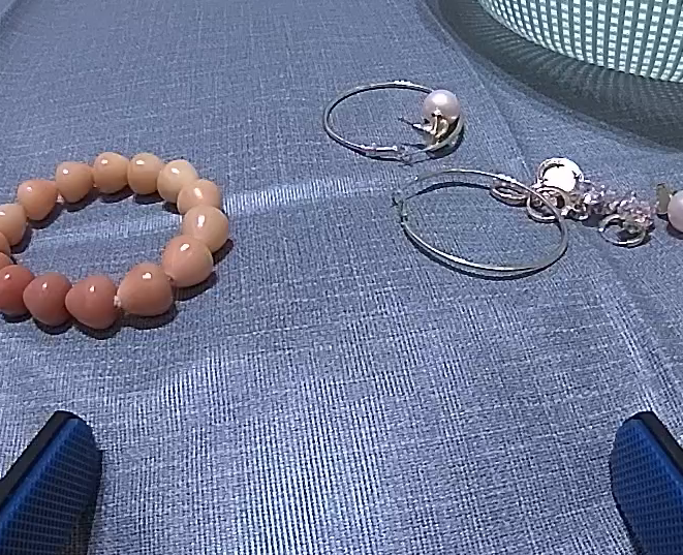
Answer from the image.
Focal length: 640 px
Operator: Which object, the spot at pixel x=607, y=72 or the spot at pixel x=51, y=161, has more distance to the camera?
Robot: the spot at pixel x=607, y=72
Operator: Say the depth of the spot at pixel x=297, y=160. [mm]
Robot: 181 mm
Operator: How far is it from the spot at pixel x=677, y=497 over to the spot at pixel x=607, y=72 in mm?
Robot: 182 mm
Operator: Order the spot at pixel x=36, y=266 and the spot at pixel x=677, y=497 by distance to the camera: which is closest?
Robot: the spot at pixel x=677, y=497
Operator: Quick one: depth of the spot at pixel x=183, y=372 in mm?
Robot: 126 mm
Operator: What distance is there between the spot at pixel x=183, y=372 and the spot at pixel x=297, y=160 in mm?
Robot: 79 mm
